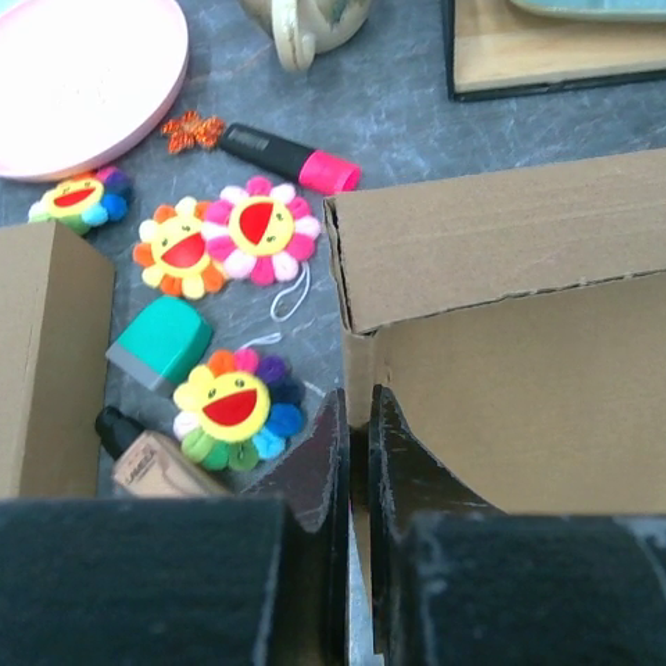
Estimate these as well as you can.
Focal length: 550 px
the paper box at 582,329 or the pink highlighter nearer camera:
paper box
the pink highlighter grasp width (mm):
24
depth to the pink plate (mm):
431
